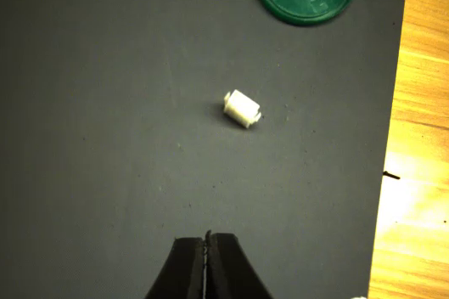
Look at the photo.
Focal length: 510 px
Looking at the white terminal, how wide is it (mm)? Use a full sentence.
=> The white terminal has a width of 17 mm.
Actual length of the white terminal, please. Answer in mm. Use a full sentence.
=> Tip to tip, the white terminal measures about 24 mm.
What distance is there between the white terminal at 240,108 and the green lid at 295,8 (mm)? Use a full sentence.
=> The vector from the white terminal at 240,108 to the green lid at 295,8 has a length of 90 mm.
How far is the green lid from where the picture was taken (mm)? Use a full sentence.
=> The depth at the green lid is 350 mm.
